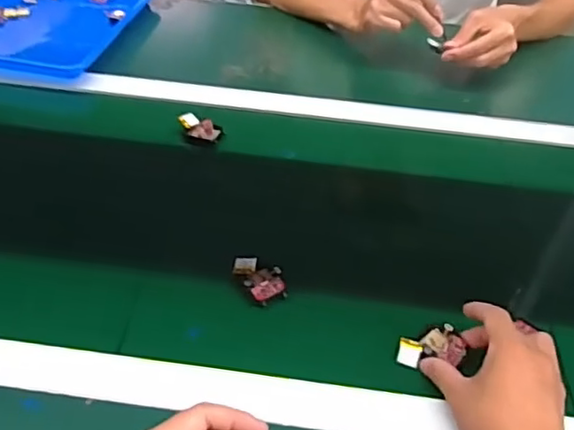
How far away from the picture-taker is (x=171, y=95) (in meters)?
0.806

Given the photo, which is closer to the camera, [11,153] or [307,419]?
[307,419]

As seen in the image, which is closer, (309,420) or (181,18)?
(309,420)

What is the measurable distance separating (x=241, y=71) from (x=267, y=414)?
505mm

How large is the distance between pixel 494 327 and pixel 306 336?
0.164 meters

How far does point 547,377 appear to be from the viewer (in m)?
0.436

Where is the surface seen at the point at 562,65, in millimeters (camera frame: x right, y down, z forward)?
(487, -265, 1072)

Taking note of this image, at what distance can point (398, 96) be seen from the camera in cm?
93.0

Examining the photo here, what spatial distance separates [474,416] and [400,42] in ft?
2.391

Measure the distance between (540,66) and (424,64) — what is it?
237 mm

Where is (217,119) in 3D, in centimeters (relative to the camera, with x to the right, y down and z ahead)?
(-8.6, -11.9, 73.8)

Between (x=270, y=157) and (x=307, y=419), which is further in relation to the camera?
(x=270, y=157)

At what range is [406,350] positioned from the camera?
517mm

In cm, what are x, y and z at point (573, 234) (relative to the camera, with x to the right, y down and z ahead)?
(43.6, 2.9, 92.1)

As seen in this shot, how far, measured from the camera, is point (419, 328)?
53.1 centimetres

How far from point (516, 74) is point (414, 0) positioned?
34.9 cm

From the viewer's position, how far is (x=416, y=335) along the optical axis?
52.9cm

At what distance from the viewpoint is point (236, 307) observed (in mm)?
546

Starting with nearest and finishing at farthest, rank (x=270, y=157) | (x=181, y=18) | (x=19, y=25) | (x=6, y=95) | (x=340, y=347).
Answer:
(x=340, y=347), (x=270, y=157), (x=19, y=25), (x=181, y=18), (x=6, y=95)

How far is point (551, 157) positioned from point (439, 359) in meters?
0.452

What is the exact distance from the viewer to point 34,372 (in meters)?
0.497

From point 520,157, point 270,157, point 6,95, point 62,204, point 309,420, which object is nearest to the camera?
point 309,420

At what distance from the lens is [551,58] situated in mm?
1082
